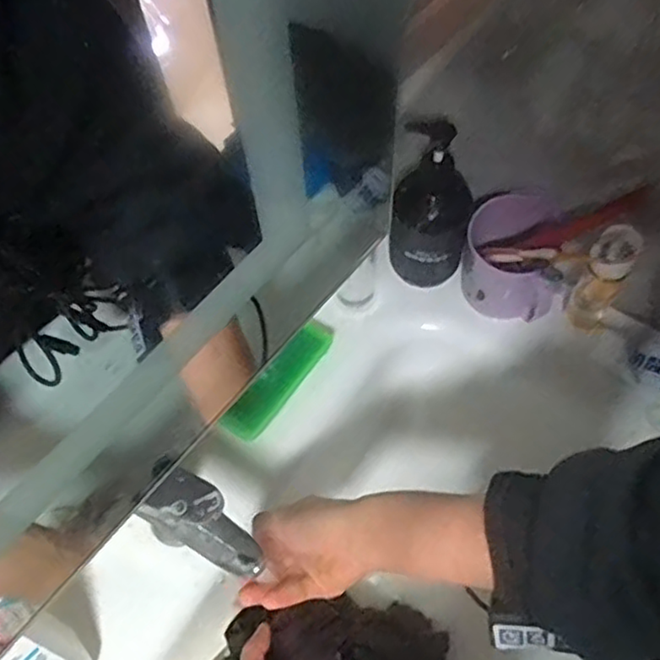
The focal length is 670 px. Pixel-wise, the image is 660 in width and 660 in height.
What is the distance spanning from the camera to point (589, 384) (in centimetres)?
64.7

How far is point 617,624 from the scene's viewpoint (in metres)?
0.360

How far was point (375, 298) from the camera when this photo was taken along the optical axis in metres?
0.696

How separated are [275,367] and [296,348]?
3.0 centimetres

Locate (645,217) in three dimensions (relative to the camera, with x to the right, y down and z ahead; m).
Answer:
(0.271, -0.097, 0.579)

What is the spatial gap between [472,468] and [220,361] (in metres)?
0.321

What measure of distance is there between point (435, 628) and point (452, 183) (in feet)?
1.387

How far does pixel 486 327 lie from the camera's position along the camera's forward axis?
2.214 feet

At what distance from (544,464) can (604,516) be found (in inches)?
12.70

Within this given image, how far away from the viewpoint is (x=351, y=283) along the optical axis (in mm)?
697

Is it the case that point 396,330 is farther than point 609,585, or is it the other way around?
point 396,330

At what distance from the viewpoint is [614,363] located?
24.83 inches

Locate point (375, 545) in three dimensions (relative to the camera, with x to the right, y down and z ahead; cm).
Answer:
(3.2, 14.8, 46.2)

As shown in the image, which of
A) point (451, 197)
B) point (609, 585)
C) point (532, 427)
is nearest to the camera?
point (609, 585)

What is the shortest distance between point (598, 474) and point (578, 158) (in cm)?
32.3

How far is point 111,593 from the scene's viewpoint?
58.1 centimetres

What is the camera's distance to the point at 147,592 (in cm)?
58.6

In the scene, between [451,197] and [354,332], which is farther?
[354,332]

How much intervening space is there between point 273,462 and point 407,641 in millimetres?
213

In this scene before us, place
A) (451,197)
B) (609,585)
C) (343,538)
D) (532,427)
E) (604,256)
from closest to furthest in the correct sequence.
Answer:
(609,585) < (343,538) < (604,256) < (451,197) < (532,427)

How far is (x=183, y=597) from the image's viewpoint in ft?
1.933

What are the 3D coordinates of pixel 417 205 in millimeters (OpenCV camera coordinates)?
(79, -113, 611)

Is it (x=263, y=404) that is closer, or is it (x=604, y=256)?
(x=604, y=256)
